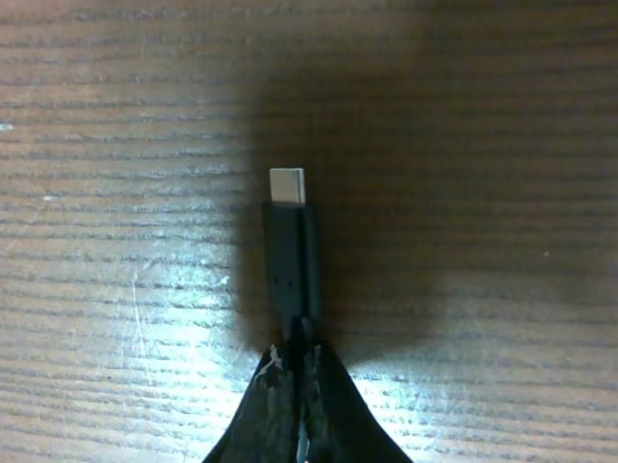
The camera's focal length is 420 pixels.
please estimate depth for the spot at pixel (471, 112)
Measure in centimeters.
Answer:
7.9 cm.
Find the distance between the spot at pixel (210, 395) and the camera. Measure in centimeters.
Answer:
10.1 cm.
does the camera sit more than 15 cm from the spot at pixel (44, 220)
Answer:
No.
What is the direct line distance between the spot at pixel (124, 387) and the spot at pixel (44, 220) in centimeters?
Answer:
4.5 cm.
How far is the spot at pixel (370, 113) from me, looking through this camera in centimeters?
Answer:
8.0 cm.
